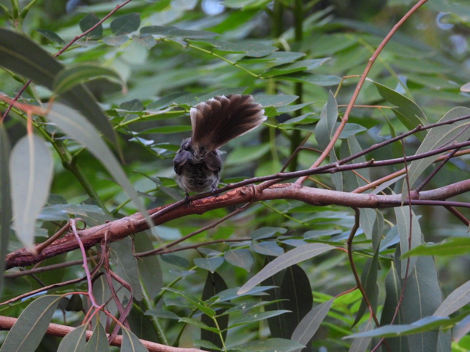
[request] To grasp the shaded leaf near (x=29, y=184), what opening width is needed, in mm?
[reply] Approx. 34 mm.
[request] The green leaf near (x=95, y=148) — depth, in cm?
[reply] Approx. 57.4 cm.
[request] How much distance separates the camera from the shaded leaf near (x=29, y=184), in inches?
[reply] Approx. 22.5 in.
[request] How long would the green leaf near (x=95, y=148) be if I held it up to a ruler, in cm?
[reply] Approx. 13.8 cm.
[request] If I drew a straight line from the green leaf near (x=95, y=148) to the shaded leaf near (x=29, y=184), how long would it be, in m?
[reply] Approx. 0.064 m.
